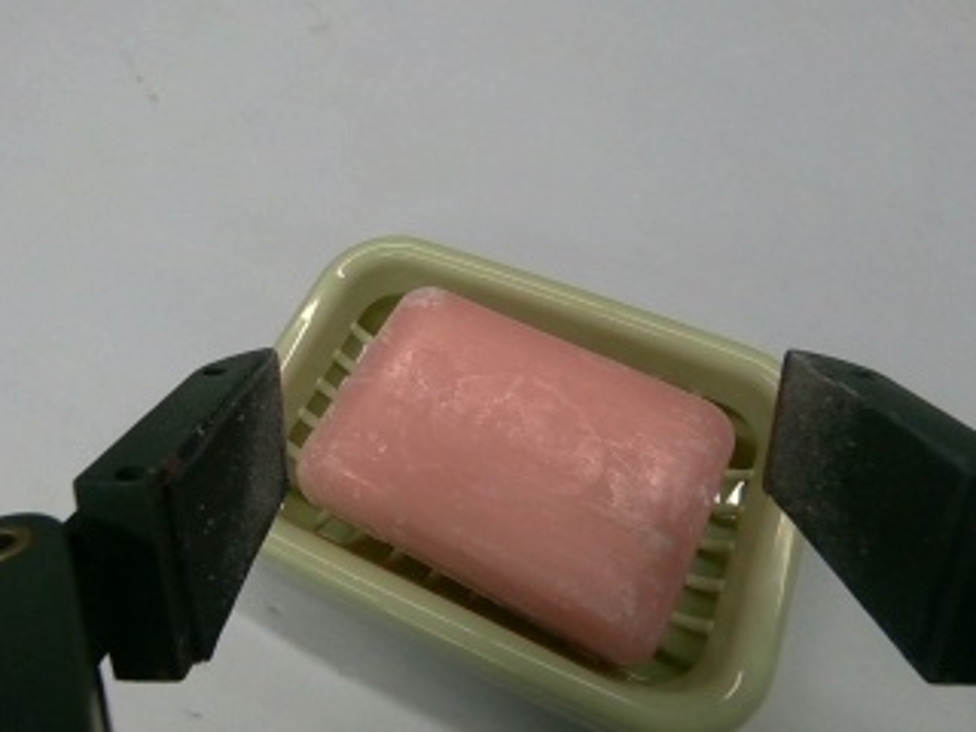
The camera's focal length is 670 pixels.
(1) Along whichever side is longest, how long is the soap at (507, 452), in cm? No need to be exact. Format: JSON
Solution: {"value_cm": 8}
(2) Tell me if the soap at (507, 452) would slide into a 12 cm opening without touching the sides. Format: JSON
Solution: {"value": true}
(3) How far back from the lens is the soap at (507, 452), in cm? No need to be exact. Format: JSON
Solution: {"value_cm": 13}
